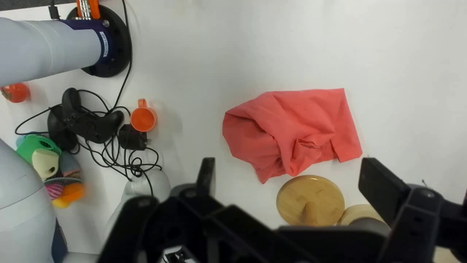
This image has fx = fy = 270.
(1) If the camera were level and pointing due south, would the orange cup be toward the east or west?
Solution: East
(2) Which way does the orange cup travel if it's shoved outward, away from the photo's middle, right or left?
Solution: Left
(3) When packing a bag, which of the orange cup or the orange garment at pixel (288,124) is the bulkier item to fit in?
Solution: The orange garment
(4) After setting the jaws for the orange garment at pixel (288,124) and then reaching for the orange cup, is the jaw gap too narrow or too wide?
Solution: Too wide
